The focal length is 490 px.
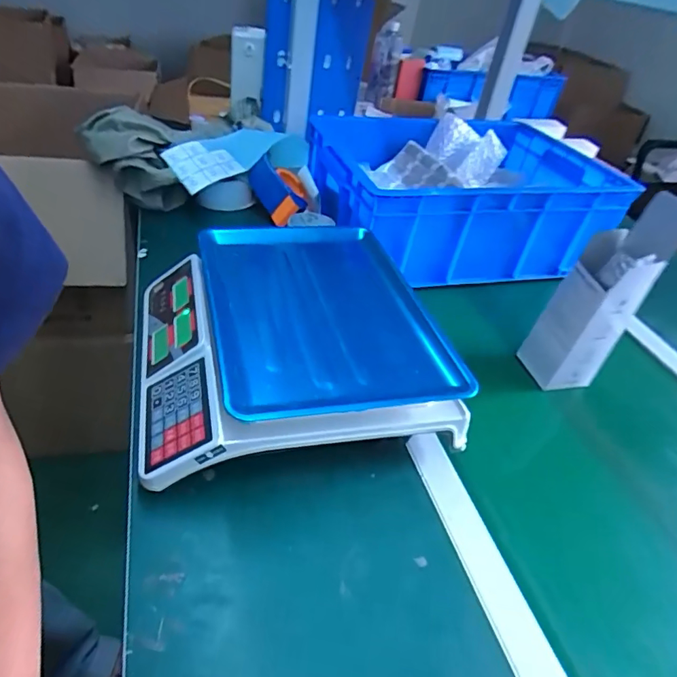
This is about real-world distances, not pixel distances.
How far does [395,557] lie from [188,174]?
736 mm

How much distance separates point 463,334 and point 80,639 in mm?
917

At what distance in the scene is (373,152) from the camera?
3.505 ft

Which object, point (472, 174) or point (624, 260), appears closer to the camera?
point (624, 260)

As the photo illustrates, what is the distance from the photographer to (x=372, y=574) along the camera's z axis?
43.6 cm

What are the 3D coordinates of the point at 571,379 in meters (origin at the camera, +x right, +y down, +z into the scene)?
(0.306, 0.056, 0.678)

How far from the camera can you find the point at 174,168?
0.876 meters

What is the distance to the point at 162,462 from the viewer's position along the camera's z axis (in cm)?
44.2

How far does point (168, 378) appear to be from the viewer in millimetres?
519

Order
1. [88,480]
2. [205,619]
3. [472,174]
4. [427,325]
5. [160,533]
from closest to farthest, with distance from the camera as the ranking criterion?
[205,619] < [160,533] < [427,325] < [472,174] < [88,480]

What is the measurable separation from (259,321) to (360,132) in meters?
0.661

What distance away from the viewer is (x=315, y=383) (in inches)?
18.57

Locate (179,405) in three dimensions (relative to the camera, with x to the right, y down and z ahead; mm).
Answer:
(-161, 68, 482)

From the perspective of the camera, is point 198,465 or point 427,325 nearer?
point 198,465

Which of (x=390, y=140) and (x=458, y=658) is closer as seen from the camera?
(x=458, y=658)

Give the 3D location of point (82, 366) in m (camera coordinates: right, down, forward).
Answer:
(-0.639, 0.070, 1.169)

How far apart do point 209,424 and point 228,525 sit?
3.94 inches

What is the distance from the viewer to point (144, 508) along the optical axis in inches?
17.38

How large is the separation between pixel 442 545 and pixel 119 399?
100.6 cm

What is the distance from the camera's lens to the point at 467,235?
80.5 cm

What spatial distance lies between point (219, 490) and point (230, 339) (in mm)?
154

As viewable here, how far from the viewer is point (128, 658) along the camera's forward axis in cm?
34.9

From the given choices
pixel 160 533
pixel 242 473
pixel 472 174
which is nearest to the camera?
pixel 160 533
